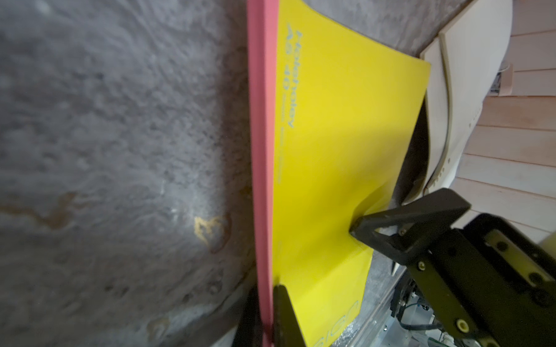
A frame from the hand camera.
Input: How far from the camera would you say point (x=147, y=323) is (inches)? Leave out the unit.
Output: 2.3
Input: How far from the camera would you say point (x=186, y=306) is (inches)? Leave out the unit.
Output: 2.7
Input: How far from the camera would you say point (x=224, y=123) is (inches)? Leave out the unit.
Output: 2.4
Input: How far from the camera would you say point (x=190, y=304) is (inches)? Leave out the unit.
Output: 2.7
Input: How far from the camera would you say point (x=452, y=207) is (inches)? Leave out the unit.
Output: 5.6
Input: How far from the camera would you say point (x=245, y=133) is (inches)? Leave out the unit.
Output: 2.7
